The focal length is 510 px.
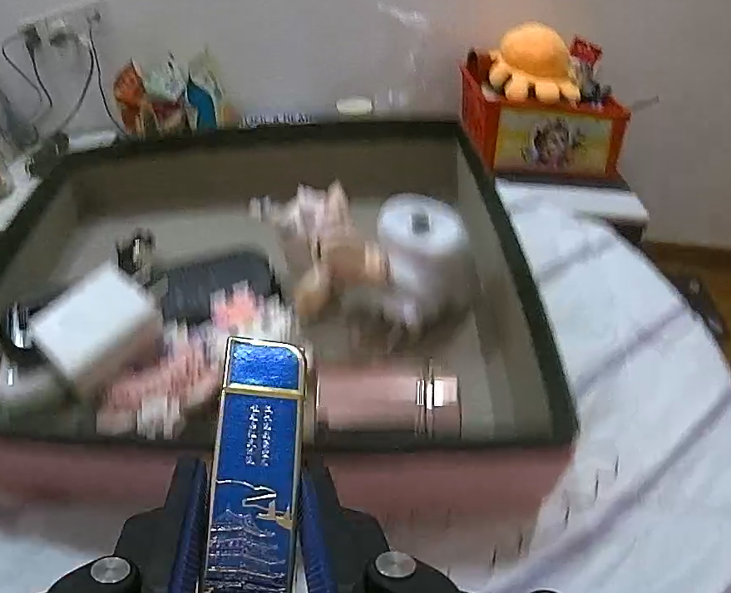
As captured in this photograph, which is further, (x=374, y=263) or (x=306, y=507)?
(x=374, y=263)

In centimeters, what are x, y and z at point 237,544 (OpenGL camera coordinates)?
(-2.5, -5.1, -9.4)

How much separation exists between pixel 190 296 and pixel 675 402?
0.256 metres

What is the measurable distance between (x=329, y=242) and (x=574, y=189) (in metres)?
0.894

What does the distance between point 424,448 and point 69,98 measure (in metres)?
1.262

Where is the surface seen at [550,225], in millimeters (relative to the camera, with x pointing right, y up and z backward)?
(127, 49, -330)

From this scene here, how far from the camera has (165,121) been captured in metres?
1.001

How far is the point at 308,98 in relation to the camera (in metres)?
1.112

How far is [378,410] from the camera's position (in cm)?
17.4

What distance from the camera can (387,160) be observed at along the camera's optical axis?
33.6 cm

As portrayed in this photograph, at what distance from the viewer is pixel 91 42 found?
96.0 cm

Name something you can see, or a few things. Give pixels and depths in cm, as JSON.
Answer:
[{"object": "white roll", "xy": [421, 247], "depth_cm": 23.0}, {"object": "dark-rimmed tray", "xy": [524, 306], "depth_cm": 21.4}, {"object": "plush toy", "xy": [332, 247], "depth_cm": 21.4}, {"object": "orange plush", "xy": [533, 60], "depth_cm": 88.1}, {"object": "white box", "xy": [96, 328], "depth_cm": 19.3}]

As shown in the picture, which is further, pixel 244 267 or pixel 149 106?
pixel 149 106

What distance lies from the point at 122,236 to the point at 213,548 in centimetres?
28.3

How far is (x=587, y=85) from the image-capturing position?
3.160 ft

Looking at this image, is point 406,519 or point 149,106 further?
point 149,106

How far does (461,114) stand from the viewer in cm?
112.3

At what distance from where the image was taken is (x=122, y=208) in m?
0.343
